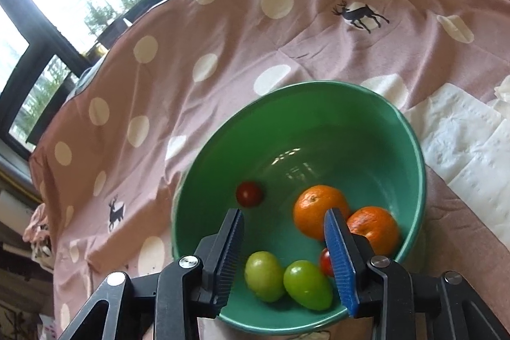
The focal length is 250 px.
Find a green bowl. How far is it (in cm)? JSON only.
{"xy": [334, 133], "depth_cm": 25.3}
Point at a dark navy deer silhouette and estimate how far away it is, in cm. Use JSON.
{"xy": [354, 15], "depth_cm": 38.7}
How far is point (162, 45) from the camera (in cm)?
50.1
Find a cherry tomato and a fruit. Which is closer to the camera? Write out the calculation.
Cherry tomato: pixel (250, 194), depth: about 25.1 cm
Fruit: pixel (316, 200), depth: about 19.8 cm
Compare the depths: 19.8 < 25.1
Closer to the camera: fruit
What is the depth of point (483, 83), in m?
0.233
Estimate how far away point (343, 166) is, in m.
0.242
